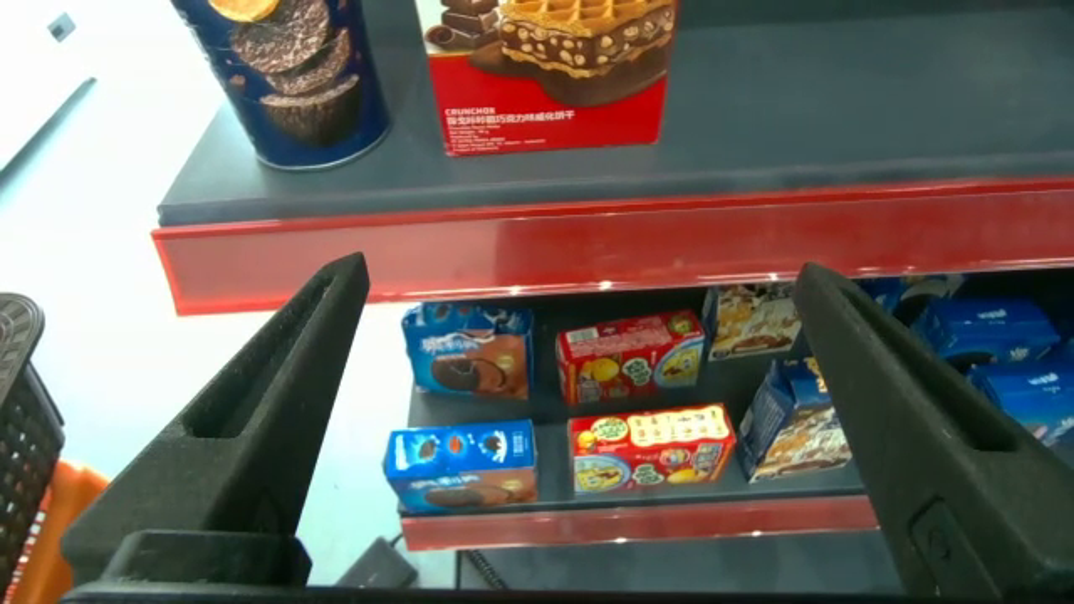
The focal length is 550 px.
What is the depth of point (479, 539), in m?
0.570
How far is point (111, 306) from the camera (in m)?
1.512
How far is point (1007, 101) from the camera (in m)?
0.261
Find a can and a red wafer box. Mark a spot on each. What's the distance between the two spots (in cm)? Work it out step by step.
Can: at (286, 47), depth ≈ 21.2 cm
Red wafer box: at (628, 358), depth ≈ 57.5 cm
Gap in the image plane ≈ 24.4 cm
Depth gap = 57.5 - 21.2 = 36.3 cm
Distance = √(gap in the image plane² + depth gap²) = √(24.4² + 36.3²) = 43.7 cm
